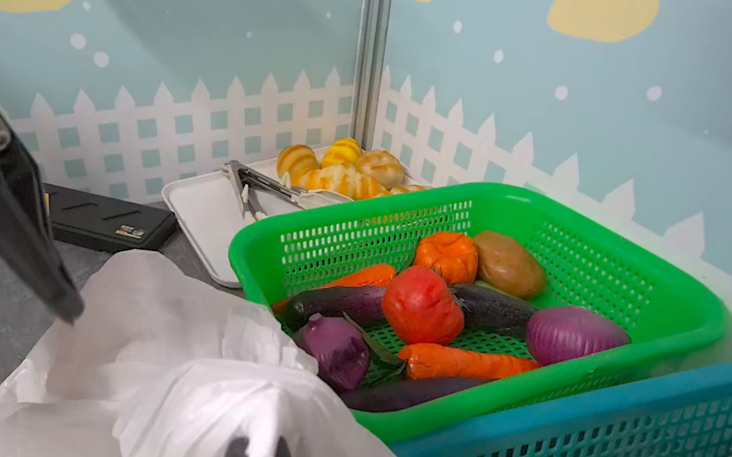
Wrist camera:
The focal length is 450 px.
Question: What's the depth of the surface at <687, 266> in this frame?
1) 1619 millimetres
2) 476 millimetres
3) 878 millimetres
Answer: 2) 476 millimetres

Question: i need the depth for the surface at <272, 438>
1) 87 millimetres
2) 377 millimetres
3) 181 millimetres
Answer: 1) 87 millimetres

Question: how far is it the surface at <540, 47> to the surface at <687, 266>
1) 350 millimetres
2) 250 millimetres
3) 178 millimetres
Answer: 2) 250 millimetres

